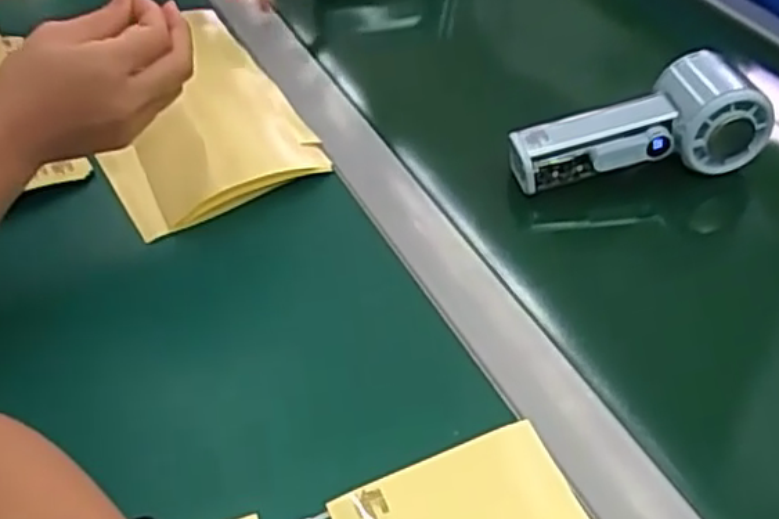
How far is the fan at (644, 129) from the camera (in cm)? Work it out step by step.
Edges: (527, 196), (762, 90)
Real size ≈ 16.1 cm
Size in pixels = √((762 - 527)² + (196 - 90)²) = 258 px
Focal length ≈ 850 px
Distance = focal length · real size / size in pixels = 850 · 16.1 / 258 = 53.0 cm
